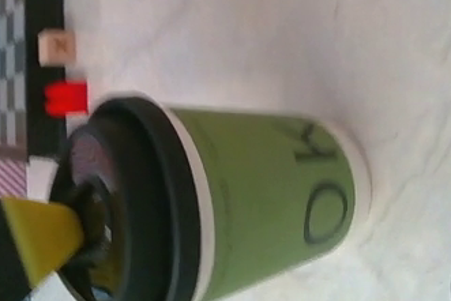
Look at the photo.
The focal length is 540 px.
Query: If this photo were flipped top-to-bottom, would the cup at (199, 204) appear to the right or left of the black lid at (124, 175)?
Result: Right
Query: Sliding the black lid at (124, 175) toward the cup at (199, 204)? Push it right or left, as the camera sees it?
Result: Right
